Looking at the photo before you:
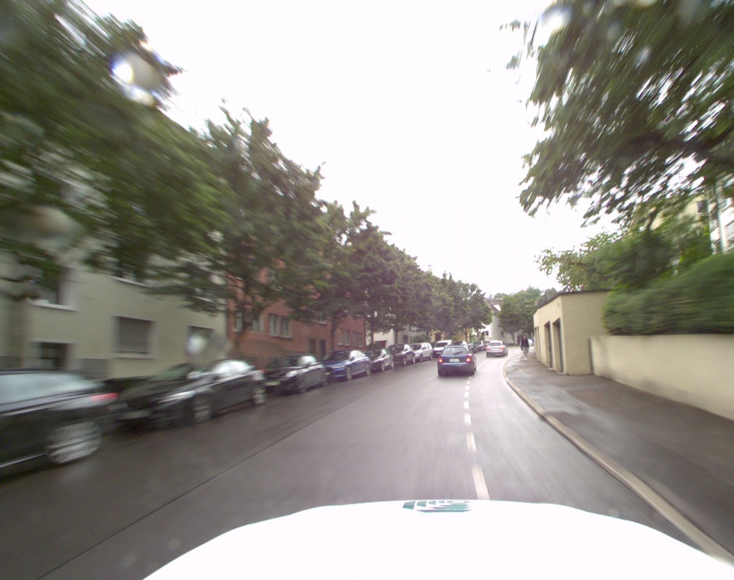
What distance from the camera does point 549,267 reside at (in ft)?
73.4

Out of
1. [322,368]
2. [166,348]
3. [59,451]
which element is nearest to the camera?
[59,451]

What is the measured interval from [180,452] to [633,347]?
10.1 metres

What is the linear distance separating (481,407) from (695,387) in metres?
4.36

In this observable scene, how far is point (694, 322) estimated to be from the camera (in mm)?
6299

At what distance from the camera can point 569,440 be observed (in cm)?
563

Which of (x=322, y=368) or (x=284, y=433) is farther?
(x=322, y=368)

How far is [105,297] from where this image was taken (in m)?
16.4

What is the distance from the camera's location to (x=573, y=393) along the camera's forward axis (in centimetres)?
992

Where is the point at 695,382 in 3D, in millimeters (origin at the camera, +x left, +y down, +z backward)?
(-5966, 1613, -6600)

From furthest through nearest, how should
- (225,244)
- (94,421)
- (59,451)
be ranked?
(225,244)
(94,421)
(59,451)

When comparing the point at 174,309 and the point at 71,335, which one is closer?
the point at 71,335

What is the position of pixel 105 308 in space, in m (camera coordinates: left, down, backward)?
(9.00, 0.77, -16.37)

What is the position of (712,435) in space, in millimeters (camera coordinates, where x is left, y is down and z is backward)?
(-4682, 1919, -4809)

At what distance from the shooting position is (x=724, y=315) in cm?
533

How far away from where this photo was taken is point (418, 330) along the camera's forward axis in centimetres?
4727

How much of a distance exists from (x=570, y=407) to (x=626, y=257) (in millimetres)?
4881

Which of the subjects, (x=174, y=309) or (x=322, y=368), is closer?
(x=322, y=368)

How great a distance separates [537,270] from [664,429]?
19671mm

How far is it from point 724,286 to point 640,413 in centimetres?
252

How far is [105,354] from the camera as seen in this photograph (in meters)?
16.0

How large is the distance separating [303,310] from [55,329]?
12608 mm

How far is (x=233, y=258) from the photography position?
1750 cm
